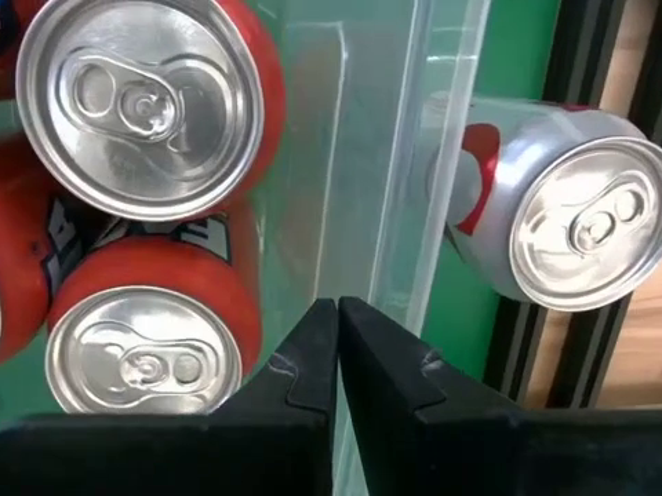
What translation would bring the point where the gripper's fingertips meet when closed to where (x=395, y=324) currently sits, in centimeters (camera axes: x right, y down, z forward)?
(0.8, -0.3, -2.1)

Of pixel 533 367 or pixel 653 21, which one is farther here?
pixel 533 367

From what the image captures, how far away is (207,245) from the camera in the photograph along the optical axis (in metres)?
0.129

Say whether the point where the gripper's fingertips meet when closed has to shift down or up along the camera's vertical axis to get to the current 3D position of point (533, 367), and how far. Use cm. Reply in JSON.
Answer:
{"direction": "down", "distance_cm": 5.8}

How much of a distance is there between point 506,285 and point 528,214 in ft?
0.077

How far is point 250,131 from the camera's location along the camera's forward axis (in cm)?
10.2

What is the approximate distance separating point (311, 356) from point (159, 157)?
0.196ft

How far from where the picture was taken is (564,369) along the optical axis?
312 mm

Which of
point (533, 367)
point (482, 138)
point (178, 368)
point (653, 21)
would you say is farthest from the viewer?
point (533, 367)

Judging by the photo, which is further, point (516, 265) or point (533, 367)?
point (533, 367)

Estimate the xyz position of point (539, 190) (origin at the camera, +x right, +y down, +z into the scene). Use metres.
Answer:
(0.057, -0.016, 0.125)

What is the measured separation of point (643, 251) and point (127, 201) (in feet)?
0.484

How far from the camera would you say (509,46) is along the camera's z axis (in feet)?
0.745

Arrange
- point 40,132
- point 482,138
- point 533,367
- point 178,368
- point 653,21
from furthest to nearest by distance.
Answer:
point 533,367
point 653,21
point 482,138
point 178,368
point 40,132

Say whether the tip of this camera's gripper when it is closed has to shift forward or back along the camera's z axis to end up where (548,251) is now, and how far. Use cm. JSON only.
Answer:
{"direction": "forward", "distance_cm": 2.3}

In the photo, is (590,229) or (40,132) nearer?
(40,132)

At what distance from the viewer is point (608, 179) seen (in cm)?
12.9

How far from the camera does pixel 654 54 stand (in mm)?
238

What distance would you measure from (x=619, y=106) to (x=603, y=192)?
15.9cm

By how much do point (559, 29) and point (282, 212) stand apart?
0.164m

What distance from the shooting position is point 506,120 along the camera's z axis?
0.462 ft

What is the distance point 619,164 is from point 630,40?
0.157m

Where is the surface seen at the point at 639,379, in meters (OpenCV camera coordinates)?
(0.217, 0.093, 0.326)

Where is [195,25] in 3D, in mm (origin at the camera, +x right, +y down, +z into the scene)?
(-29, -47, 92)

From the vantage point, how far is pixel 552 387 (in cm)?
31.9

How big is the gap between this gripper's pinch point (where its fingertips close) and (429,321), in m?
0.189

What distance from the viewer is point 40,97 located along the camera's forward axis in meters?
0.093
